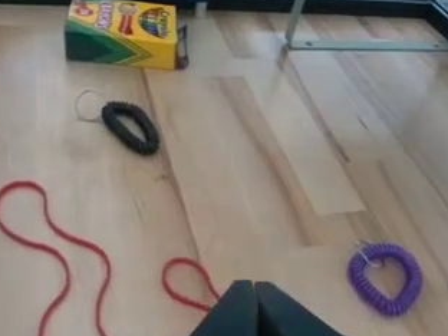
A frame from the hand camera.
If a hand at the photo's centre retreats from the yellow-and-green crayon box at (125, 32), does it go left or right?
right
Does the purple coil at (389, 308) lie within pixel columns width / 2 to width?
yes
